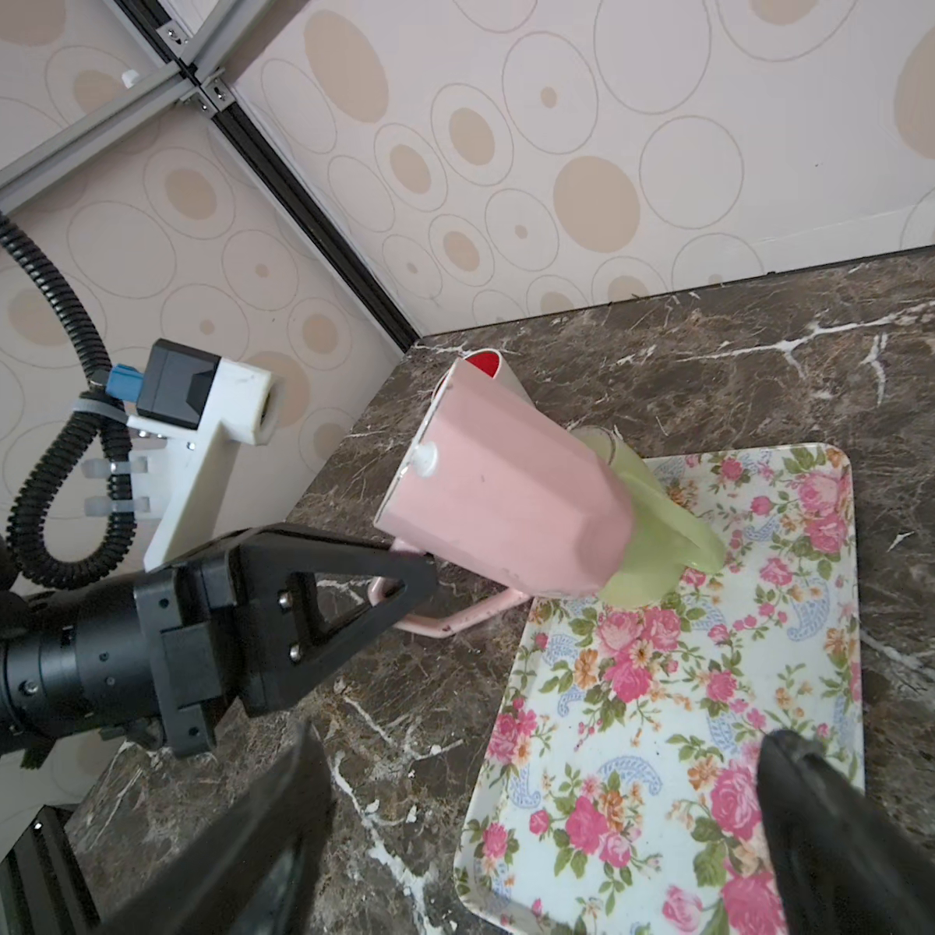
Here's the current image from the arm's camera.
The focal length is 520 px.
I want to know the distance between the gripper fingertips and the floral tray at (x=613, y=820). Measure in mm. No need to be exact. Reply in plain English.
242 mm.
I want to know the distance between the gripper fingertips and the pink mug at (x=504, y=498). Measure in mm. No need to be exact. Reply in plain English.
136 mm.
